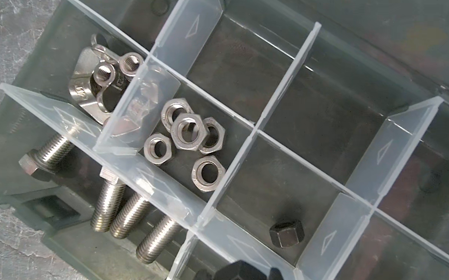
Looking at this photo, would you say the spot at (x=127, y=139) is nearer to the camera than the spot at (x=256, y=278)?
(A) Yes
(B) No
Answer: B
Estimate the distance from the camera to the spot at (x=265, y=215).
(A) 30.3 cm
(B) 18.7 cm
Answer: B
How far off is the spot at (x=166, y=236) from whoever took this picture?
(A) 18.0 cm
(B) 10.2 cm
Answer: A
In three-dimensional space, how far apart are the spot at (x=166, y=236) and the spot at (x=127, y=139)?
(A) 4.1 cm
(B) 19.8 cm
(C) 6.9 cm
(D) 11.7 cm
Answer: C
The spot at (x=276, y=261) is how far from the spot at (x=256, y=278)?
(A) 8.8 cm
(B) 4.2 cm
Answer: A
